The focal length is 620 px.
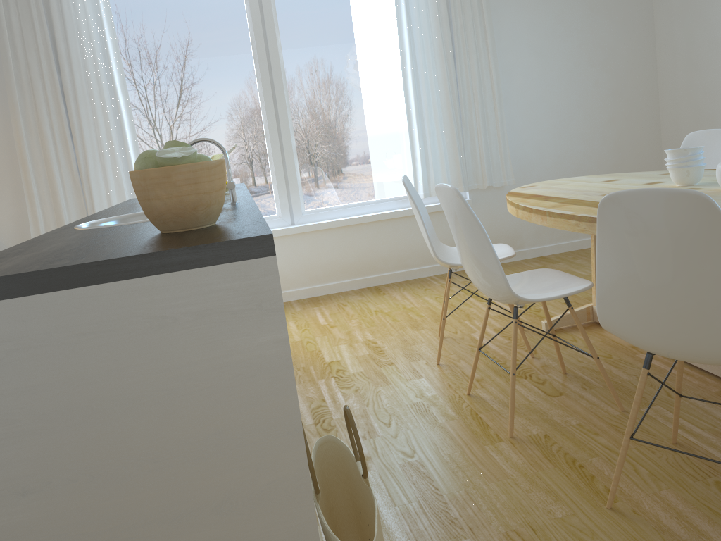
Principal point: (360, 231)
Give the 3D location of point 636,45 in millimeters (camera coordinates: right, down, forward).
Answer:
(2194, -1474, 4947)

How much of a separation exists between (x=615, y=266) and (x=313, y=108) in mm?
3328

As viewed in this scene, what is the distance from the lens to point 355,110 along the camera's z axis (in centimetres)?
464

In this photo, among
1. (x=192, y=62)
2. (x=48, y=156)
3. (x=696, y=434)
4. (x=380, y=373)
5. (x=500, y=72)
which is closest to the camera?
(x=696, y=434)

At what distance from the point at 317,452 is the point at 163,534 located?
0.59 m

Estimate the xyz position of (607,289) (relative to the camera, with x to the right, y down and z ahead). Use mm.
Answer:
(640, 150, 1616)

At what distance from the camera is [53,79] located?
4.05 meters

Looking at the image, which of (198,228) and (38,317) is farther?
(198,228)

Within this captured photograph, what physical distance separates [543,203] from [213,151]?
8.55 feet

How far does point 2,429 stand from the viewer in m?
1.05

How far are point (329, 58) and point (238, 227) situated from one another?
3513 mm

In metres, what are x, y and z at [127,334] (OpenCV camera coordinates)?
(-0.40, 0.18, 1.07)

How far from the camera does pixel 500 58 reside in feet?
15.5

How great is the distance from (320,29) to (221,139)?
3.53 ft

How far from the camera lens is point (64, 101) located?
4109mm

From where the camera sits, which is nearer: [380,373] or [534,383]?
[534,383]

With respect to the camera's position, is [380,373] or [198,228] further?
[380,373]

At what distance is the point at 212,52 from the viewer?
4394 millimetres

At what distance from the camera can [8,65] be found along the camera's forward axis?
13.1ft

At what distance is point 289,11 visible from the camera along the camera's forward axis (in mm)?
4470

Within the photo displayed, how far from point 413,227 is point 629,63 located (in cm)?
218

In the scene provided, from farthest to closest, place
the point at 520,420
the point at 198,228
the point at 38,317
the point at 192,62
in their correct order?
the point at 192,62, the point at 520,420, the point at 198,228, the point at 38,317

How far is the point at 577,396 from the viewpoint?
243 cm
